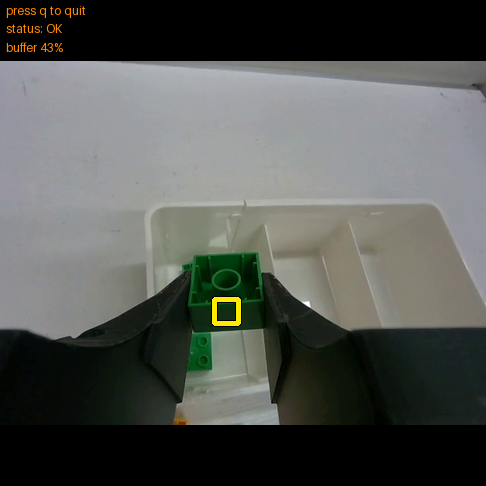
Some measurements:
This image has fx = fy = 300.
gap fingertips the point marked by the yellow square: 3 cm
